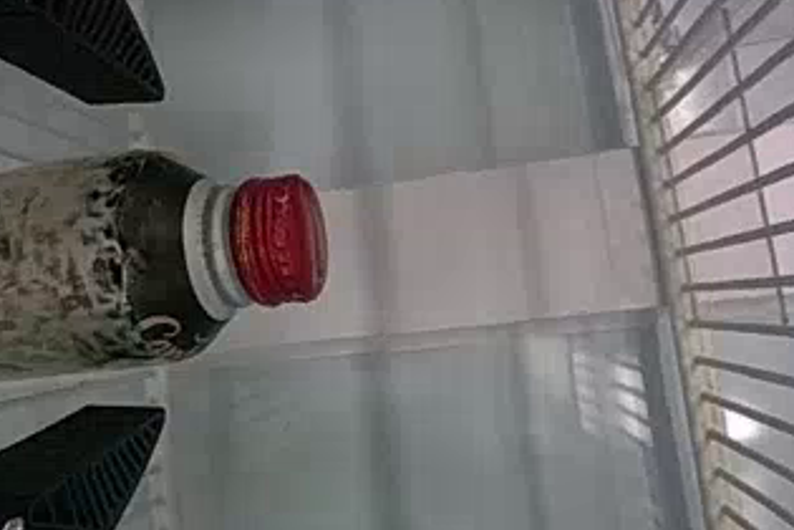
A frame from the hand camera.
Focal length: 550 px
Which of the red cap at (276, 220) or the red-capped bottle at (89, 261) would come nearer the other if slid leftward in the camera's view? The red cap
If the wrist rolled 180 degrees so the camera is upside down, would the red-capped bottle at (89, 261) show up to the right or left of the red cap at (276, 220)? Right
